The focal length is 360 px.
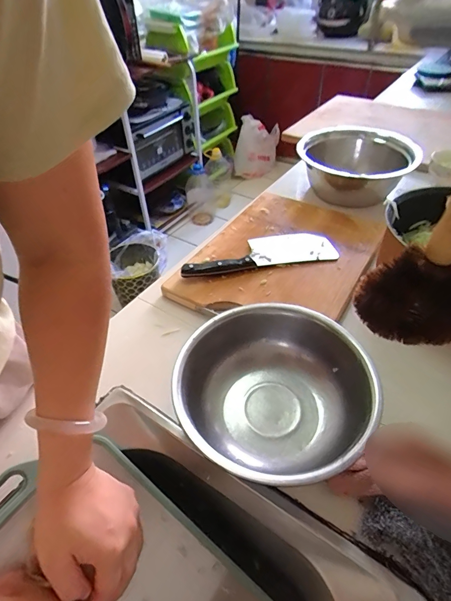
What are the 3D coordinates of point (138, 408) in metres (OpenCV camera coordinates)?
(-0.112, 0.139, 0.459)

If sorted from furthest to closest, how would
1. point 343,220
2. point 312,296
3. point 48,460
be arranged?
point 343,220 → point 312,296 → point 48,460

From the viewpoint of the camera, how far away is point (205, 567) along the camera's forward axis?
42.1 cm

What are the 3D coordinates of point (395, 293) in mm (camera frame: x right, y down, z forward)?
(122, -5, 257)

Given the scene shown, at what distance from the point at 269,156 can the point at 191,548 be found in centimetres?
251.4

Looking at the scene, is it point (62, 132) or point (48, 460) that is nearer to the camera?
point (62, 132)

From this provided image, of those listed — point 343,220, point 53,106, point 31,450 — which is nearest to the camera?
point 53,106

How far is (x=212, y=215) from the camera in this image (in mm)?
2204

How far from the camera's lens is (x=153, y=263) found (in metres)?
1.569

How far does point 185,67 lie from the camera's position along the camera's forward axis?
1.871 m

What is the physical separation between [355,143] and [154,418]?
81.4 centimetres

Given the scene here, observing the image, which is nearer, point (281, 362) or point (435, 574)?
point (435, 574)

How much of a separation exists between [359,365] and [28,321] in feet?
1.219

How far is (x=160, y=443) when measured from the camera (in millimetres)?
435

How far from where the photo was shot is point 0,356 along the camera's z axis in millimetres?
415

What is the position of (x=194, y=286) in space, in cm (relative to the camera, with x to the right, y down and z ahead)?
(-5.1, -2.4, 59.2)

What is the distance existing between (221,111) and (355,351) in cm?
238.4

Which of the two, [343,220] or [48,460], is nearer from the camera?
[48,460]

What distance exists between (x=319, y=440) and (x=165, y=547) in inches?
8.52

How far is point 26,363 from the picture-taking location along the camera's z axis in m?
0.460

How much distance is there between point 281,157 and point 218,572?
8.602ft

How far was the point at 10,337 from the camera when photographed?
16.96 inches

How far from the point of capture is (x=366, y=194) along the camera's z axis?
770 mm
